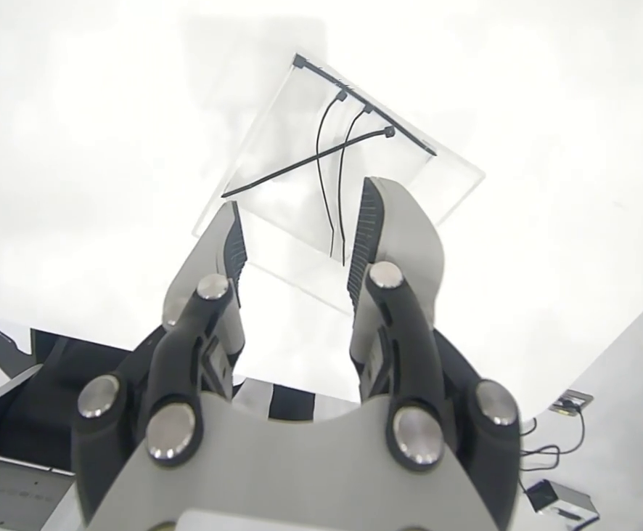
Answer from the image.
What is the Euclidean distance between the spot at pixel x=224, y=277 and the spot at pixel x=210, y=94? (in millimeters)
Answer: 106 mm
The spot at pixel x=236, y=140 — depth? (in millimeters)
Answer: 160 mm
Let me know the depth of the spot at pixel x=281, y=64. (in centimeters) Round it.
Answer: 14 cm
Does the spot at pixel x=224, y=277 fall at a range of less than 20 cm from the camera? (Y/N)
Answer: Y
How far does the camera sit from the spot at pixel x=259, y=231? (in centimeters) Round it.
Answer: 19 cm
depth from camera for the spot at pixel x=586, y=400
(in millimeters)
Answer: 1357 mm
